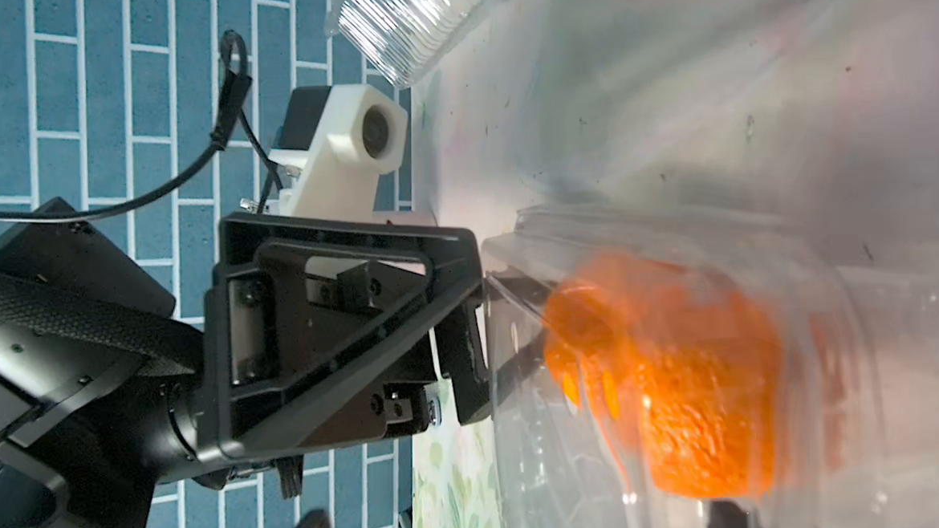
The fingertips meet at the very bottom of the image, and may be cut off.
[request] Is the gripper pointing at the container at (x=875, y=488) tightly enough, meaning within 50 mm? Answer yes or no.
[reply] no
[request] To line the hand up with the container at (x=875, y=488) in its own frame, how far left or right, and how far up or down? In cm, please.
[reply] right 10.2 cm, down 4.1 cm
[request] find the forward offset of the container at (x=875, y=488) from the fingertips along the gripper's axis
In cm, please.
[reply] approx. 4.1 cm
